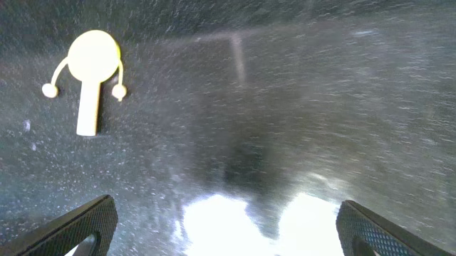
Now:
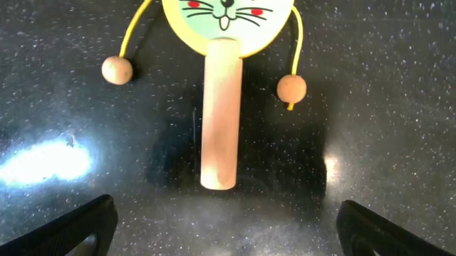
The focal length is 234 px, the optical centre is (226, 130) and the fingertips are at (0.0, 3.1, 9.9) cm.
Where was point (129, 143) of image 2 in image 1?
[53, 124]
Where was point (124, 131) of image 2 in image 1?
[52, 119]
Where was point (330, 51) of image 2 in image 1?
[139, 75]
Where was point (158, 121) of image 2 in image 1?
[67, 113]
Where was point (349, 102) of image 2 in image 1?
[147, 96]
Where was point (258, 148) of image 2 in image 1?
[111, 121]
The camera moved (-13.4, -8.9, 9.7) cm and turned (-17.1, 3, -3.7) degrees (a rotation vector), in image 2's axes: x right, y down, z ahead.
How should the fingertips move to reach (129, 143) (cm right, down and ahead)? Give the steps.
Same point in image 1: (53, 124)
Lens distortion: small
With the camera's turn undone = (53, 124) rotated by (17.1, -3, 3.7) degrees = (24, 36)
Shift in y = 36 - 143 = -107 px
Pixels from centre = 36 - 130 = -94 px
Depth = (focal length * move down - pixels from centre * move ahead) / shift = (234 * (-8.9) - (-94) * 9.7) / (-107) = (-2082.6 - (-911.8)) / (-107) = -1170.8 / (-107) = 10.9 cm
Right of the camera = (x - centre x) * depth / focal length = (129 - 226) * 10.9 / 234 = -4.5 cm
Down from the camera = (y - centre y) * depth / focal length = (143 - 130) * 10.9 / 234 = 0.6 cm
From the fingertips = (right, down, depth) - fingertips = (-4.5, 0.6, 10.9) - (0.0, 3.1, 9.9) = (-4.5, -2.5, 1.0) cm
Between the fingers? no
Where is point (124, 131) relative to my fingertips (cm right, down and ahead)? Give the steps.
Same point in image 1: (52, 119)
Lens distortion: small
With the camera's turn undone = (52, 119) rotated by (17.1, -3, 3.7) degrees = (22, 30)
Shift in x = 22 - 124 = -102 px
Pixels from centre = 22 - 226 = -204 px
Depth = (focal length * move right - pixels from centre * move ahead) / shift = (234 * (-13.4) - (-204) * 9.7) / (-102) = (-3135.6 - (-1978.8)) / (-102) = -1156.8 / (-102) = 11.3 cm
Right of the camera = (x - centre x) * depth / focal length = (124 - 226) * 11.3 / 234 = -4.9 cm
Down from the camera = (y - centre y) * depth / focal length = (131 - 130) * 11.3 / 234 = 0.0 cm
From the fingertips = (right, down, depth) - fingertips = (-4.9, 0.0, 11.3) - (0.0, 3.1, 9.9) = (-4.9, -3.1, 1.4) cm
Between the fingers? no
